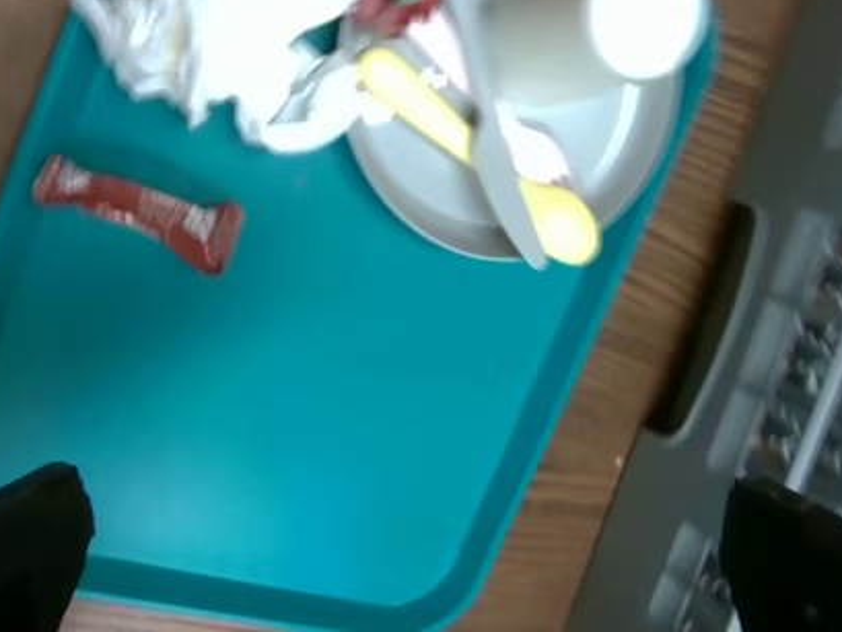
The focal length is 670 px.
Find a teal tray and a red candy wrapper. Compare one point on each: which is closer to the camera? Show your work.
Teal tray: pixel (297, 406), depth ≈ 35.1 cm
Red candy wrapper: pixel (196, 231), depth ≈ 30.0 cm
Depths: 30.0 < 35.1
Answer: red candy wrapper
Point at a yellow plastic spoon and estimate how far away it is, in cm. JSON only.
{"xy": [390, 77], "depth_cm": 31.5}
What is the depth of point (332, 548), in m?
0.376
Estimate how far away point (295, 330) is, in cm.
34.3
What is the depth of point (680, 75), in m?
0.365
